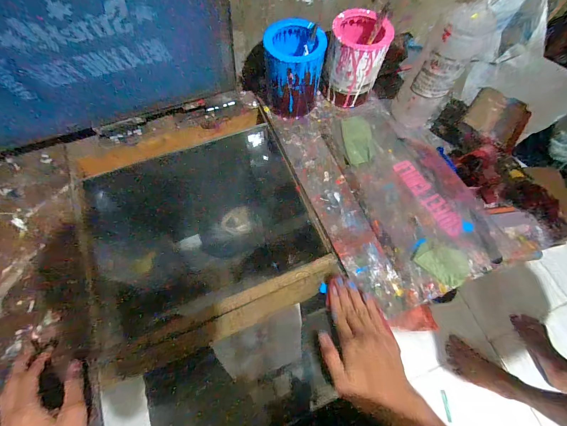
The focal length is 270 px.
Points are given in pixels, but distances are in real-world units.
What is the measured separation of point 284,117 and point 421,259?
1.259ft

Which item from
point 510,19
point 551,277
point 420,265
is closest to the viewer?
point 420,265

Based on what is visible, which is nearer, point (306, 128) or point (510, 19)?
point (306, 128)

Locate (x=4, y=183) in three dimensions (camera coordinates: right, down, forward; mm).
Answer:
(-514, -53, 506)

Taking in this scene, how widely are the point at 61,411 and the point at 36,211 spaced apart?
338 mm

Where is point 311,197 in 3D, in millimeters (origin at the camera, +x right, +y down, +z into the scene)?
(53, -29, 512)

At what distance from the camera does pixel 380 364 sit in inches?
14.13

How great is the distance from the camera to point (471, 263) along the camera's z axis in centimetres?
46.9

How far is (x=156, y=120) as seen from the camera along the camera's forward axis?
551 mm

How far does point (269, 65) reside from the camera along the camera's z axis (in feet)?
1.616

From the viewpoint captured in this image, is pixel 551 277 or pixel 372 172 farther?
pixel 551 277

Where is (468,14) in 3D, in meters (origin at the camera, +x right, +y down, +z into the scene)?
(0.269, -0.288, 0.398)

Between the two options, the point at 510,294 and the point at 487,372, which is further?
the point at 510,294

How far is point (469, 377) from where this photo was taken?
0.967 m

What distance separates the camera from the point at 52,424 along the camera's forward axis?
31.9cm

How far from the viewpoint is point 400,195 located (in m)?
0.509

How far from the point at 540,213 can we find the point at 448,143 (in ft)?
0.676

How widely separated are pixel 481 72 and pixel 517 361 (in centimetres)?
107.3

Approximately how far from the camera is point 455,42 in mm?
423

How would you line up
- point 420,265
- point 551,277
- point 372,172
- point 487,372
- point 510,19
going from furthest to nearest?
point 551,277
point 487,372
point 510,19
point 372,172
point 420,265

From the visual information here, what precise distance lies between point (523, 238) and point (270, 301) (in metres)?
0.438

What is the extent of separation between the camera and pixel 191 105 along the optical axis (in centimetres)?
55.4

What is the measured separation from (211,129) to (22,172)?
363mm
